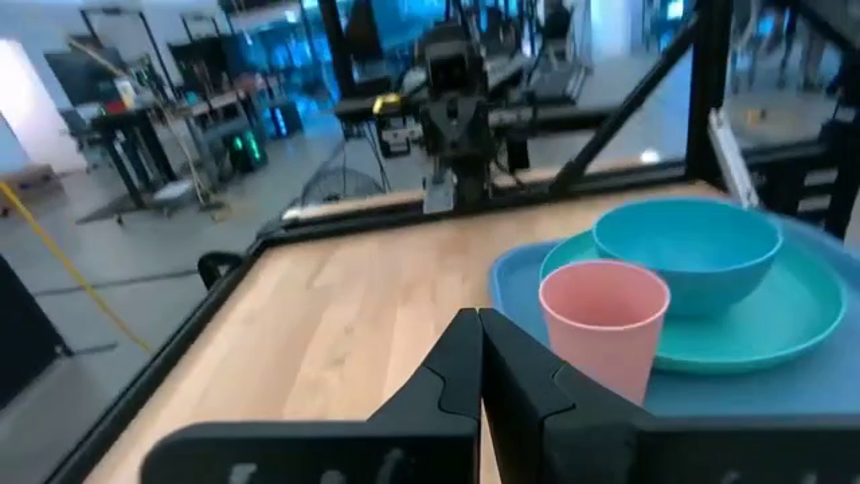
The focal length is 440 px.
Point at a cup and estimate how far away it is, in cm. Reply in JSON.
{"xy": [605, 296], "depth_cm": 33.4}
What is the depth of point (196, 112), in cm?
381.4
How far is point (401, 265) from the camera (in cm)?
62.7
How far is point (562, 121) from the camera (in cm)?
101.6
